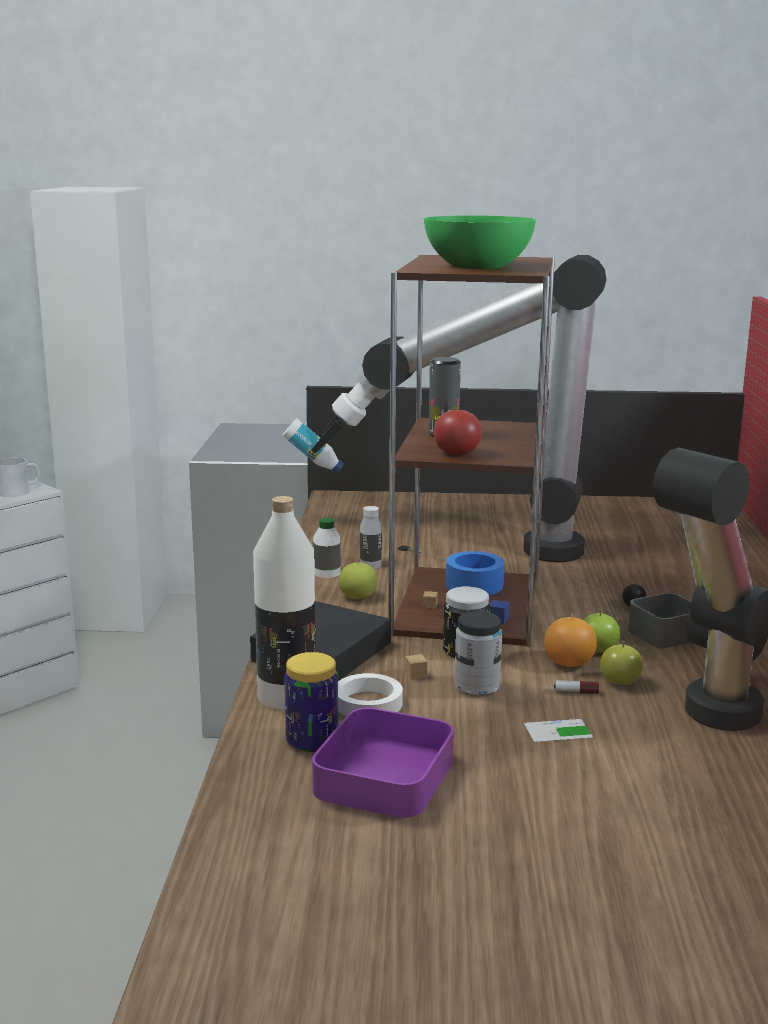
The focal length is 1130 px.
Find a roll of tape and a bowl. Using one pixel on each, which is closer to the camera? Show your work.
Roll of tape: pixel (475, 571), depth ≈ 203.7 cm
Bowl: pixel (479, 239), depth ≈ 172.5 cm
Comparison: 172.5 < 203.7
Closer: bowl
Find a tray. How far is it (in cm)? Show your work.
Pixel: (385, 758)
Opposite edges: (318, 749), (445, 773)
Apparent size = √((445 − 318)² + (773 − 749)²) = 129 px
True size ≈ 17.0 cm
Distance from the camera = focal length × true size / apparent size = 1130 × 17.0 / 129 = 148.9 cm
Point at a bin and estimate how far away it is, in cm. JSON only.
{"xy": [658, 627], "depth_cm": 186.0}
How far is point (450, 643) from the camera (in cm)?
181.8
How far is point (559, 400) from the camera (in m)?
2.175
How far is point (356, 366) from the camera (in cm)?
405.5
